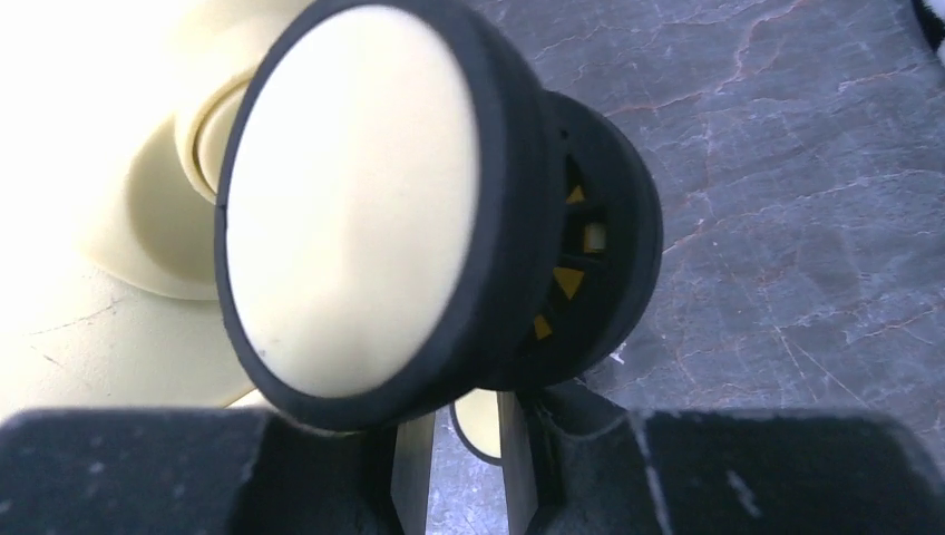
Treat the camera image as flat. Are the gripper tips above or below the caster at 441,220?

below

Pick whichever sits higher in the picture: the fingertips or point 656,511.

the fingertips

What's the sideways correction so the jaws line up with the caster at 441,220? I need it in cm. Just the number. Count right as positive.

-0.2

